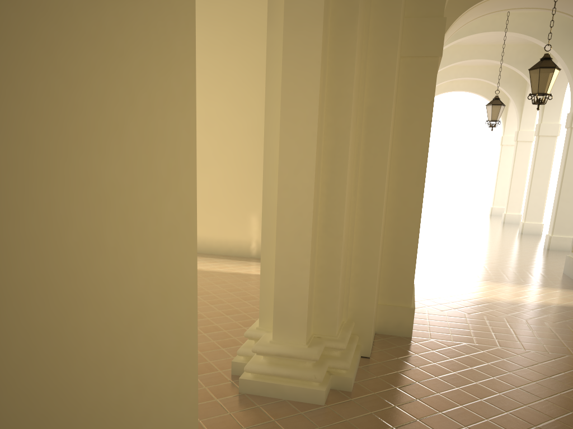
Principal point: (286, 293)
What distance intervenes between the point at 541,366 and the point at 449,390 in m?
1.58

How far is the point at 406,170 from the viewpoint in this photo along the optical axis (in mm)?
6297

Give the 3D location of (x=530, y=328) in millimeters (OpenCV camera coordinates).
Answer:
(3658, 544, 7357)

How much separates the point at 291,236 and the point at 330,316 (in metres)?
1.01

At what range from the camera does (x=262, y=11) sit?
10.5 metres

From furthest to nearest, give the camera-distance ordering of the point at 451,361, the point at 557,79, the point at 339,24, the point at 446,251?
the point at 557,79, the point at 446,251, the point at 451,361, the point at 339,24

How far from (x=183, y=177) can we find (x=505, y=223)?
78.8 feet

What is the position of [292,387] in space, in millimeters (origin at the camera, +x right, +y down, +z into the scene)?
(63, 929, 4793)

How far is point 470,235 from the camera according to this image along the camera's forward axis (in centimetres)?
1754

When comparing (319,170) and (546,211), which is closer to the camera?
(319,170)

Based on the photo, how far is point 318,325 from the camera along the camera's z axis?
17.1 feet

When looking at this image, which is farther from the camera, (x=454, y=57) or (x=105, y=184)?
(x=454, y=57)

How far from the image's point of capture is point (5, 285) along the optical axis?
0.33m

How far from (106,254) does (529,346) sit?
7.12 metres

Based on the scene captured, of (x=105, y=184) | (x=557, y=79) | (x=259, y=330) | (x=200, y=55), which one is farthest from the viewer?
(x=557, y=79)

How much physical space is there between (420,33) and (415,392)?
13.8ft

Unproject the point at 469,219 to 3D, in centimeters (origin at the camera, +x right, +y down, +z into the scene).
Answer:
(857, -342, 2300)

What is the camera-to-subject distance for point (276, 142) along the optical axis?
4866mm

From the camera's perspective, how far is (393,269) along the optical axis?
664 cm

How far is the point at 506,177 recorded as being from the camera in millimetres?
25221

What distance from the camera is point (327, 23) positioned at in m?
4.35

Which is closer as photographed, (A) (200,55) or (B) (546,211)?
(A) (200,55)

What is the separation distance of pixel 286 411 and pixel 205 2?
979 cm
